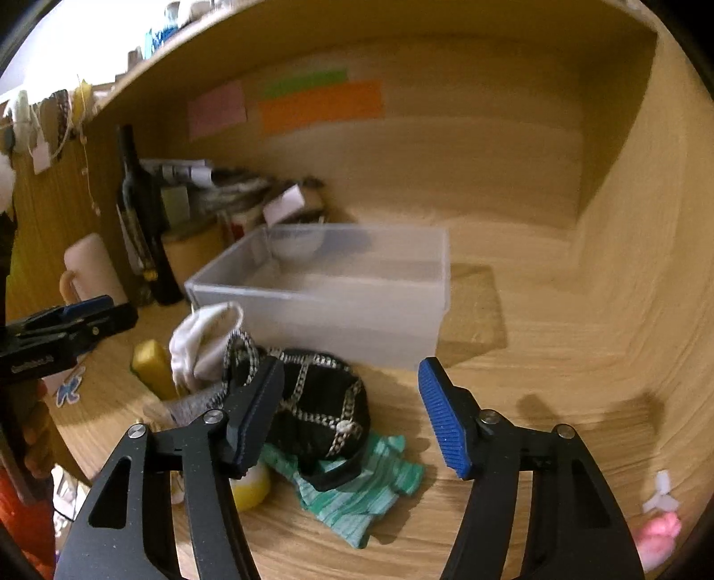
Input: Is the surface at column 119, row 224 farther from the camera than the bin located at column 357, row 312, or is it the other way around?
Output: the surface at column 119, row 224
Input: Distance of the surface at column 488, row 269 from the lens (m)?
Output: approximately 0.356m
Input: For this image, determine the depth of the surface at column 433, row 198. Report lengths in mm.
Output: approximately 387mm
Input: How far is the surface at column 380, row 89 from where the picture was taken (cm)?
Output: approximately 31.1cm
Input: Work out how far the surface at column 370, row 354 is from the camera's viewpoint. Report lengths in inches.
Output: approximately 9.2in
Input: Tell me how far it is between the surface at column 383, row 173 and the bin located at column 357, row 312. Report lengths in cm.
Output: approximately 27.3cm
